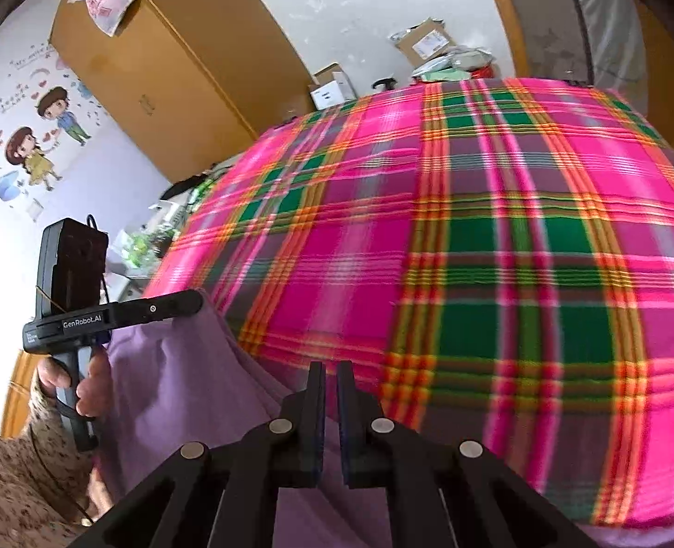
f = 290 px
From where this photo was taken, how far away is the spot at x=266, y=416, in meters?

0.146

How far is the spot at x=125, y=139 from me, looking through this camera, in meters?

1.149

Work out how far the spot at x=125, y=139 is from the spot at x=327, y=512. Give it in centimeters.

182.1

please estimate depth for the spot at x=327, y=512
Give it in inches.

3.5

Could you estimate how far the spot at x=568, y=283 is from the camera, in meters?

0.123

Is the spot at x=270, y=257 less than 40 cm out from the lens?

Yes

